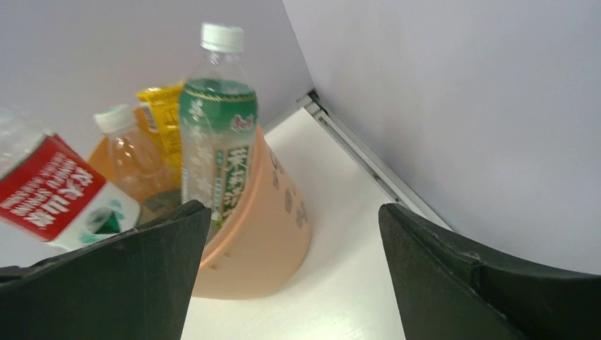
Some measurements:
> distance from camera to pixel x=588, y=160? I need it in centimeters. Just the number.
21.7
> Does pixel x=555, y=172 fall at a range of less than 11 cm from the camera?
no
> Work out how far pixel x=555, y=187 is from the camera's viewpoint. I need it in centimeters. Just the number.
26.0
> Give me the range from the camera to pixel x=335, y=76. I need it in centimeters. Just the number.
52.0
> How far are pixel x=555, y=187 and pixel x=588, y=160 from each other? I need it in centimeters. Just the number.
5.0
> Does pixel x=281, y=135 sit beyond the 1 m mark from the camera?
no
